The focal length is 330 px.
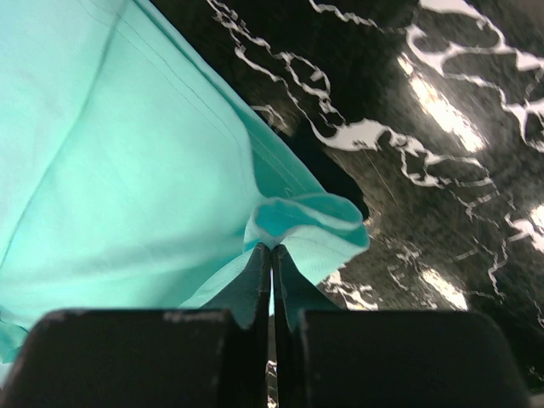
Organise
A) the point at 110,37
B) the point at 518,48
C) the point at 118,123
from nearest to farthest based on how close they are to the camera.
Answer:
1. the point at 518,48
2. the point at 110,37
3. the point at 118,123

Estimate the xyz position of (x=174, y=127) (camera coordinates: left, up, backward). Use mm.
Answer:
(54, 43, -179)

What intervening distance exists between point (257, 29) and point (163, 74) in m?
0.05

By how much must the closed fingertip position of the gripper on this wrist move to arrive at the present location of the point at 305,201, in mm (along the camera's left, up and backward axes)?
(-18, 22, -28)

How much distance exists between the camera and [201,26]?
148mm

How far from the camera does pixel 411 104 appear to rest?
0.485 ft

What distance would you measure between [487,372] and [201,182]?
0.584 ft

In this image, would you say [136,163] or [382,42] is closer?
[382,42]

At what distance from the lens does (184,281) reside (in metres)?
0.24

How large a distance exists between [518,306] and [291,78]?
189 mm

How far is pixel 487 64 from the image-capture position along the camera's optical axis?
0.436 feet

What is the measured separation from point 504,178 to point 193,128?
6.18 inches

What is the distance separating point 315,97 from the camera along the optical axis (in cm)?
15.5

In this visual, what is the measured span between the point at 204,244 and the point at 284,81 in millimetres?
116

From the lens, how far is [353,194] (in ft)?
0.59

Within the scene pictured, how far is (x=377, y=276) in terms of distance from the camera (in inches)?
8.25

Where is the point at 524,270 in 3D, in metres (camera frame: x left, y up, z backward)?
(-0.139, -0.035, -0.184)

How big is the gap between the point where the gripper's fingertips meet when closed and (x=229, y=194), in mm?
56

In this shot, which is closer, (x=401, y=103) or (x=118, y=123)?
(x=401, y=103)

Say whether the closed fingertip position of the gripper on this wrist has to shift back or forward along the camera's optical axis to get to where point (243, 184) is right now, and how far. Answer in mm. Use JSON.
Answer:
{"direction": "forward", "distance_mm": 36}

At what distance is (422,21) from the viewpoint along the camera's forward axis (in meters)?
0.13

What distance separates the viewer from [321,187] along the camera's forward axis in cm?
18.0

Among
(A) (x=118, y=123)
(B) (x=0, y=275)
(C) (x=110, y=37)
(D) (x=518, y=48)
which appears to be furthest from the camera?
(B) (x=0, y=275)

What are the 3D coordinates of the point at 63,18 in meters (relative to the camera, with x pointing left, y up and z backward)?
(0.101, 0.090, -0.156)

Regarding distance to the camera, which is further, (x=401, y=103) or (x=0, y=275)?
(x=0, y=275)

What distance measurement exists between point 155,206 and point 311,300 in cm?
15.8

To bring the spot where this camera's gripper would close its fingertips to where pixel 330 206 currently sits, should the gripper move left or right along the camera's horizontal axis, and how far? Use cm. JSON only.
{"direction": "right", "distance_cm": 3.1}
